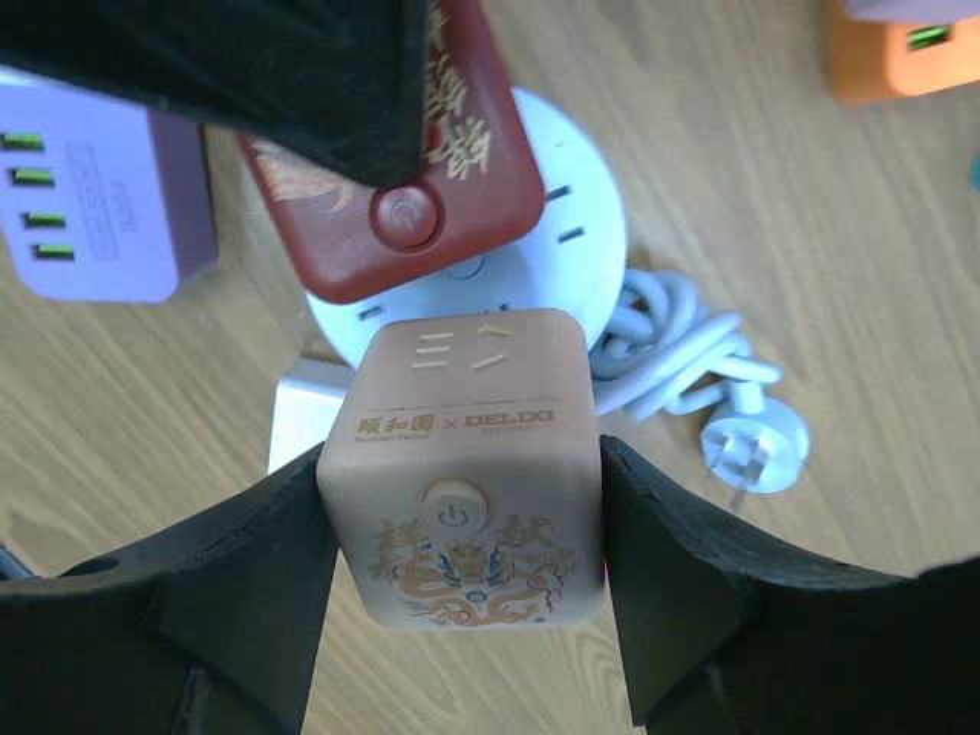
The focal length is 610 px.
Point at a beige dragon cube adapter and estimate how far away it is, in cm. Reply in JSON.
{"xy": [461, 473], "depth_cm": 11.3}
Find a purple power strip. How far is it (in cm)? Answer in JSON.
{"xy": [103, 184], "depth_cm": 17.2}
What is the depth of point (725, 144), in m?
0.207
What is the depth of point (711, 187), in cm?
21.1
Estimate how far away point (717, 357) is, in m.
0.195
